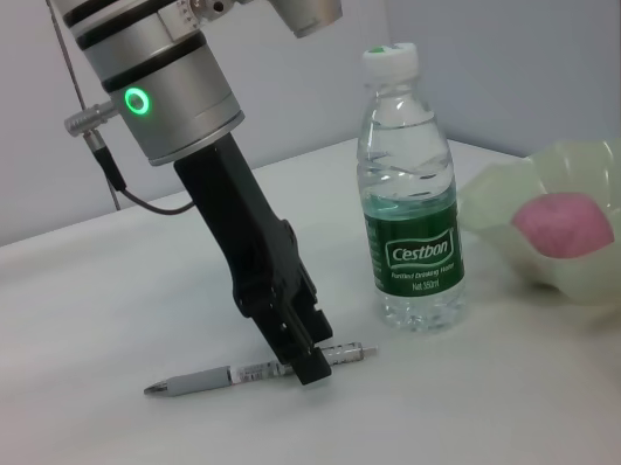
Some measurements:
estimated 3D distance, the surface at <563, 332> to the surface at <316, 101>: 21.8 inches
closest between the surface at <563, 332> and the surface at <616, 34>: the surface at <563, 332>
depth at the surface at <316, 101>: 35.9 inches
